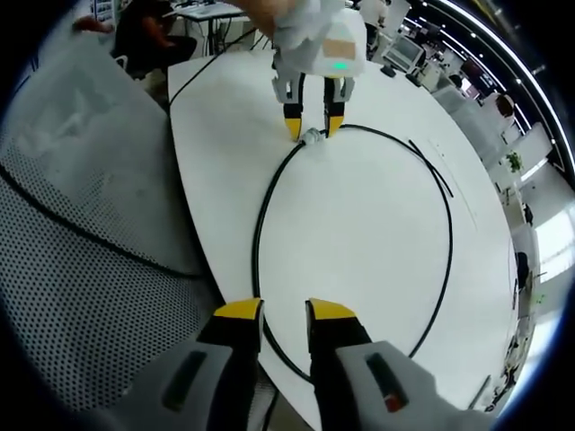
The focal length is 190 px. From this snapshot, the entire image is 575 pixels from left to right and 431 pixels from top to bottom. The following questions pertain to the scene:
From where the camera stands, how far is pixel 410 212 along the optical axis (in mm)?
261

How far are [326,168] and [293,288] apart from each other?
6.46 inches

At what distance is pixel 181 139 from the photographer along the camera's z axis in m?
0.225

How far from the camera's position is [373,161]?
28.2cm

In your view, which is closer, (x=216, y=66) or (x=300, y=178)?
(x=300, y=178)

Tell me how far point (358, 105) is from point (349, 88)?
0.215 metres

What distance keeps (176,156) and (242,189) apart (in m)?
0.108

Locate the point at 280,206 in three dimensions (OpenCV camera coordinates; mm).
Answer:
(-7, -12, 218)

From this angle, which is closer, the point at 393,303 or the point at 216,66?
the point at 393,303

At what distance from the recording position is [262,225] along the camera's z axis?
0.206 meters

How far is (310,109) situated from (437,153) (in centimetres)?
37.0

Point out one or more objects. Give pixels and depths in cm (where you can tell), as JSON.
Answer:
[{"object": "cable", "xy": [259, 233]}, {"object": "gland", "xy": [312, 137], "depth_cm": 24.6}]

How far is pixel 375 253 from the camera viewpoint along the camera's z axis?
8.71 inches

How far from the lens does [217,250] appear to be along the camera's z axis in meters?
0.186

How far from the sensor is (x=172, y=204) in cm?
19.9

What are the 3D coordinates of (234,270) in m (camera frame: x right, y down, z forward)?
(-0.054, 0.054, 0.182)

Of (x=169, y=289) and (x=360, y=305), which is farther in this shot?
(x=360, y=305)

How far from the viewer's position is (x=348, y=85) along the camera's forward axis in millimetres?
171
